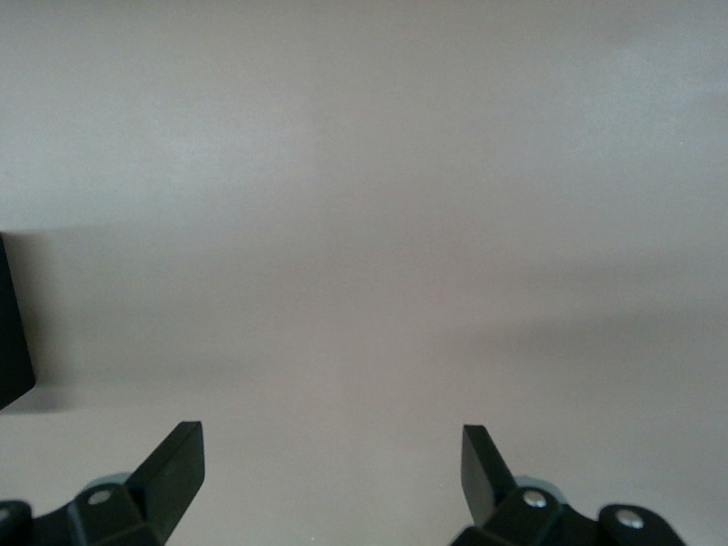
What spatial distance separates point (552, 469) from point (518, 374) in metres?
0.14

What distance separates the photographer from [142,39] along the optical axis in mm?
485

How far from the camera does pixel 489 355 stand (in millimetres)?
536

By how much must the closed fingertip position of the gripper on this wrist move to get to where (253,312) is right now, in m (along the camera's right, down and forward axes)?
(-0.130, -0.013, 0.382)

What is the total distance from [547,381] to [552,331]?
0.07 meters

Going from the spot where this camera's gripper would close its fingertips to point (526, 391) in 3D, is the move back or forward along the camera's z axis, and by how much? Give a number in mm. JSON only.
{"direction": "forward", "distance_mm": 380}

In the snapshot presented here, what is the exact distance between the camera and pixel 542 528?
0.306ft

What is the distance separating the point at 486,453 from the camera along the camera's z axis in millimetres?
125

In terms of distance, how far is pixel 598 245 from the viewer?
50.0cm

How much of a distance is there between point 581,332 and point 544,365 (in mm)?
59

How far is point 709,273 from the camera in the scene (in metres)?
0.50

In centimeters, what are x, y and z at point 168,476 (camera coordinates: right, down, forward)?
(-5.6, 5.7, 12.3)

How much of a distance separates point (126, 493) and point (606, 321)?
1.758 feet

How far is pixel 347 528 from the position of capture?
59.8 cm

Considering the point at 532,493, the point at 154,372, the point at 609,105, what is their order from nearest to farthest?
the point at 532,493 < the point at 609,105 < the point at 154,372

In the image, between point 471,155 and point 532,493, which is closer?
point 532,493

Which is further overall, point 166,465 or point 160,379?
point 160,379

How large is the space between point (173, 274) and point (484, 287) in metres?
0.38

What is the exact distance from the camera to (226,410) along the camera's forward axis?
1.886ft

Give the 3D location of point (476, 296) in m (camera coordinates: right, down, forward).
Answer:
(0.129, 0.026, 0.522)

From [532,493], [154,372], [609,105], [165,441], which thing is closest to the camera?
[532,493]

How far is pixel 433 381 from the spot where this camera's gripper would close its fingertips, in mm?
399

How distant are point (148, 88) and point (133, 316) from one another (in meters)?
0.28

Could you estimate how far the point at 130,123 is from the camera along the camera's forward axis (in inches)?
19.77

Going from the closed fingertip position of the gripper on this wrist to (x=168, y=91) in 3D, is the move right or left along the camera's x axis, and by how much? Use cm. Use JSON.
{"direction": "left", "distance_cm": 21.3}

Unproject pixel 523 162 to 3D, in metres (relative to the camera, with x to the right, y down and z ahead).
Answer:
(0.174, -0.125, 0.485)
